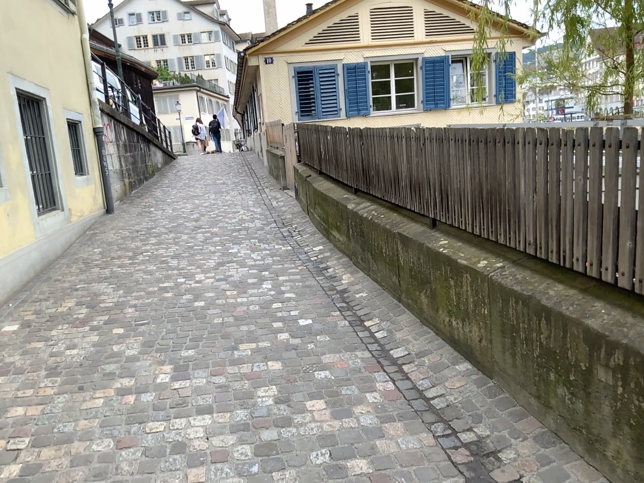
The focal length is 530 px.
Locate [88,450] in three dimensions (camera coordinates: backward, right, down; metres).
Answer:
(-2.37, -1.01, 0.92)

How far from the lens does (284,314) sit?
12.8ft

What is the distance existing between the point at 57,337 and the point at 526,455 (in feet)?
9.90

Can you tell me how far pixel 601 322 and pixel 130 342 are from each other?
2.77 metres

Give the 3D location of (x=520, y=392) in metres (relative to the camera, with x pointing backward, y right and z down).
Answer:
(-2.51, 0.96, 0.71)

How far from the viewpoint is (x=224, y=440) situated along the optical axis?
95.8 inches

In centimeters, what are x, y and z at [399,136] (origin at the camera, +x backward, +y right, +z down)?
(-389, 61, -77)

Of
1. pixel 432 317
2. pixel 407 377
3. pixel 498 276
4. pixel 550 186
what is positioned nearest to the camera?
pixel 550 186

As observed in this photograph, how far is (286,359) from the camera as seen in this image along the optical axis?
3.21 m

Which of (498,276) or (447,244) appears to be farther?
(447,244)

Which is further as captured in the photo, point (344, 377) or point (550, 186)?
point (344, 377)

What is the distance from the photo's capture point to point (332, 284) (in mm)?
4508

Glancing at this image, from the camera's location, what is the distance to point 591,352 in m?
2.00

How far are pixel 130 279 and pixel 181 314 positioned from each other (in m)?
1.20

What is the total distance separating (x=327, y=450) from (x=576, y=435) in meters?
1.03

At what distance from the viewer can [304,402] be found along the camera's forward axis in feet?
8.96

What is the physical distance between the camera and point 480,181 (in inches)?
111

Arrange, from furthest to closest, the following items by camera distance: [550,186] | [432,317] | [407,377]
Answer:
[432,317]
[407,377]
[550,186]

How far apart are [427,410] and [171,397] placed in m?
1.32

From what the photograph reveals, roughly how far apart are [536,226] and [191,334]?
7.54 ft

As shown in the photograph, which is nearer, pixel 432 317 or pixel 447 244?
pixel 447 244

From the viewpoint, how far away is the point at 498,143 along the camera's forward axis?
2.63m

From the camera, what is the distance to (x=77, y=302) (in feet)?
14.3
